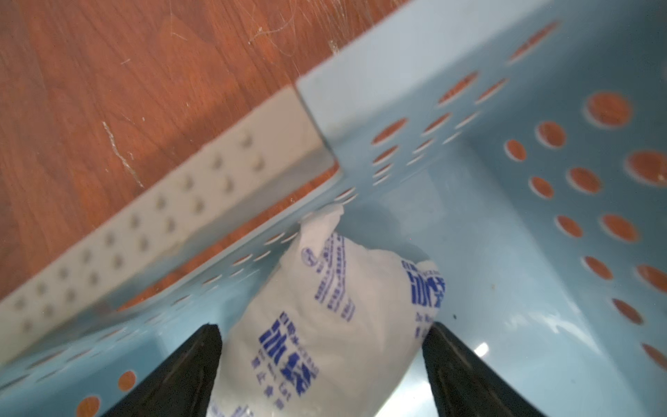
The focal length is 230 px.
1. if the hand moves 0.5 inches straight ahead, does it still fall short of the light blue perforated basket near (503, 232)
yes
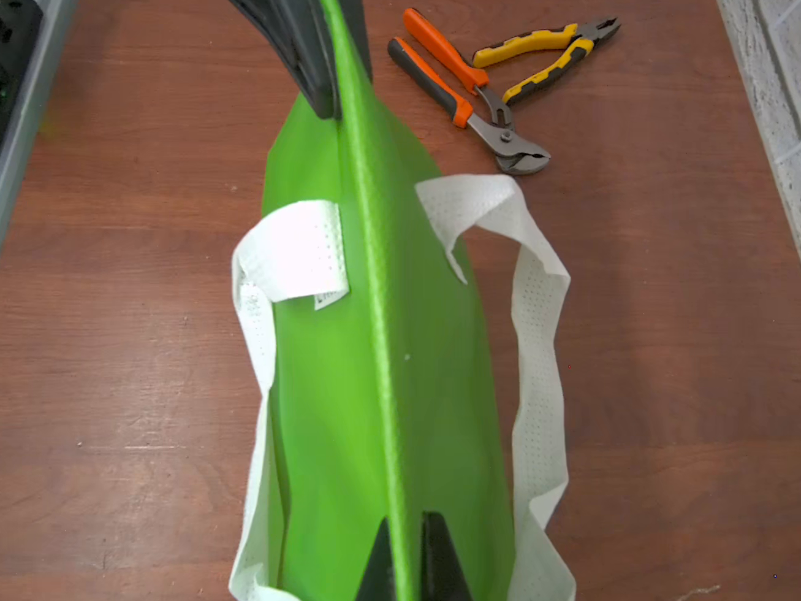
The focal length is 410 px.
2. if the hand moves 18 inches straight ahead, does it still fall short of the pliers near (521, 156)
no
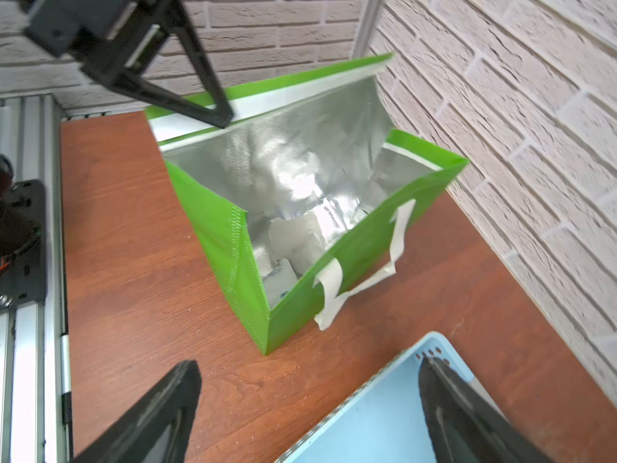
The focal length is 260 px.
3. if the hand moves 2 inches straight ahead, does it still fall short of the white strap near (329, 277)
yes
